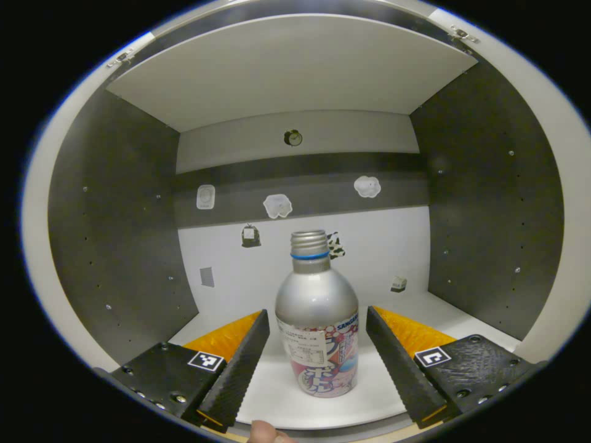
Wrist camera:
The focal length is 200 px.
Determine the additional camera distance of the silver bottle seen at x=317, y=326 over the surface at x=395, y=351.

Close to 2.6 centimeters.

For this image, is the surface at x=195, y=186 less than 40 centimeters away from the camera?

yes

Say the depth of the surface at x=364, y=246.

I'd estimate 31.6 centimeters.

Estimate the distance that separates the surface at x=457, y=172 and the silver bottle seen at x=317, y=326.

That's roughly 30.1 centimeters.

